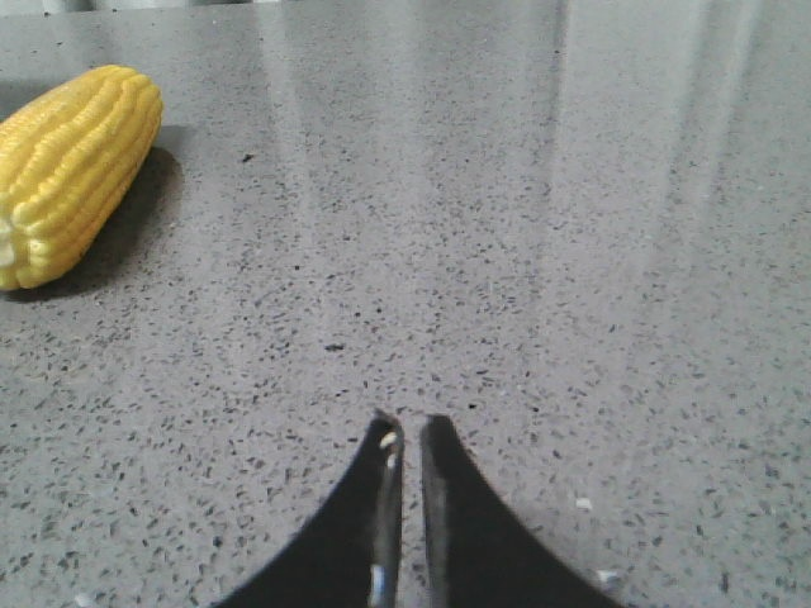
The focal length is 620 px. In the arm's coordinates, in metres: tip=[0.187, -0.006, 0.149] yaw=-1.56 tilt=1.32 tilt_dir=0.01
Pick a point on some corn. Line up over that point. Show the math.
Corn: pixel (74, 148)
Spot straight below the gripper: (419, 562)
Gap right in the image ≈ -0.120 m
Gap up in the image ≈ 0.142 m
Image right, in the arm's axes = (cos(yaw), sin(yaw)) = (cos(-1.56), sin(-1.56)) = (0.011, -1.000)
Image up, in the arm's axes = (-sin(yaw), cos(yaw)) = (1.000, 0.011)
Move = gap right · image right + gap up · image up = -0.120 · (0.011, -1.000) + 0.142 · (1.000, 0.011) = (0.141, 0.122) m
New position = tip + move = (0.187, -0.006) + (0.141, 0.122) = (0.328, 0.116) m
Length of the move = √(0.141² + 0.122²) = 0.186 m
Lined up already (within 0.02 m)? 0.186 ≥ 0.02, so no
